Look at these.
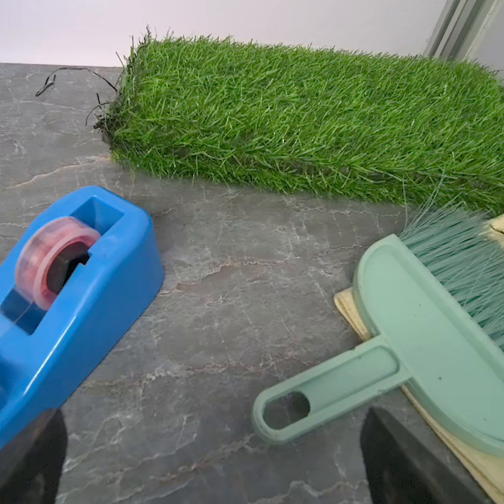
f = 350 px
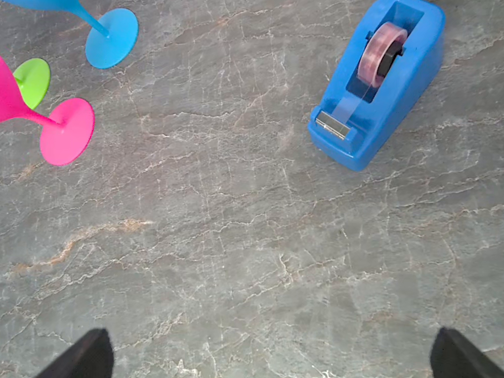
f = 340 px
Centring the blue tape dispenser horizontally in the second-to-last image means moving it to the right.
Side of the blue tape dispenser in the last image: right.
